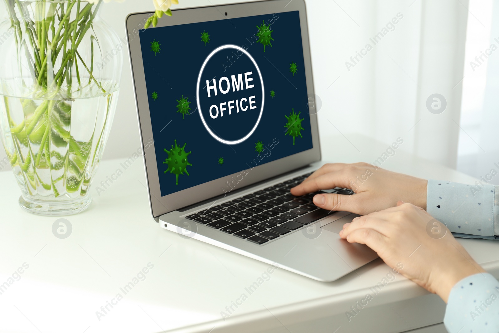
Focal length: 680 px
The true width of the laptop screen is 25 centimeters.
